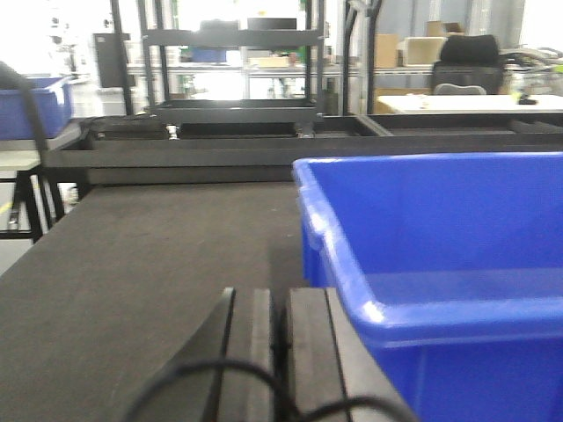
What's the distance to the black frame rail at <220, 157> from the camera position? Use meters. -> 0.977 m
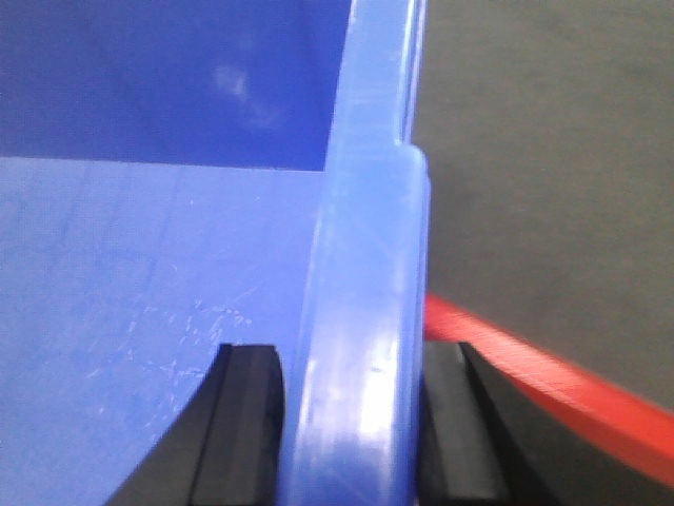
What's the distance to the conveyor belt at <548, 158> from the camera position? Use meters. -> 0.593 m
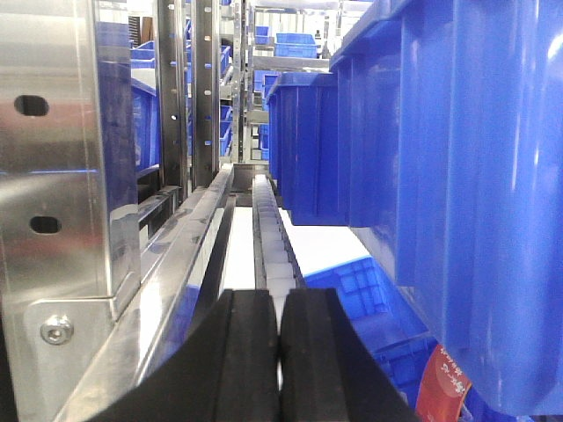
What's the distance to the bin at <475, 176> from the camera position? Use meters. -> 0.186 m
